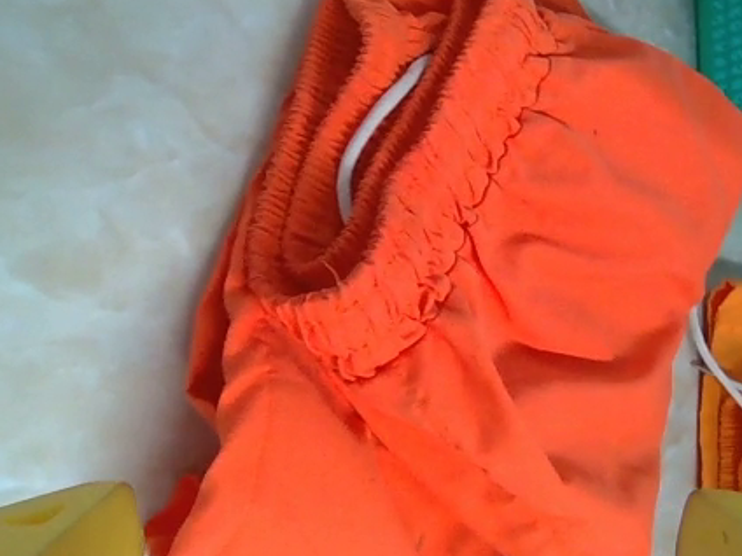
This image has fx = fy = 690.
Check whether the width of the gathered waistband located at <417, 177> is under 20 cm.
yes

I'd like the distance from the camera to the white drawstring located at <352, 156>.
24.3 cm

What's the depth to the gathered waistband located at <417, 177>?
24.6 cm

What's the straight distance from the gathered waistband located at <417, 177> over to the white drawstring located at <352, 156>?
2.4 cm

